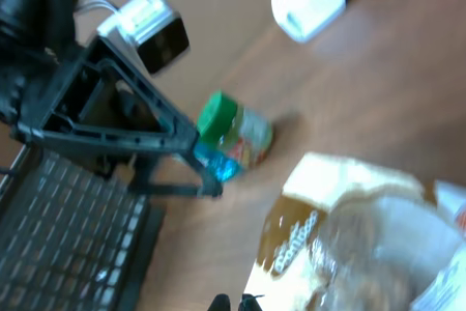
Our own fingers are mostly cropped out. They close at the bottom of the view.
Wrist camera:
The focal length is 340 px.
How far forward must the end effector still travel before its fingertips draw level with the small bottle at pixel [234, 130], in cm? 31.5 cm more.
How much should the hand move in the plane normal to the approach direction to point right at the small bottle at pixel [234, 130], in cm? Move 0.3 cm left and 3.3 cm down.
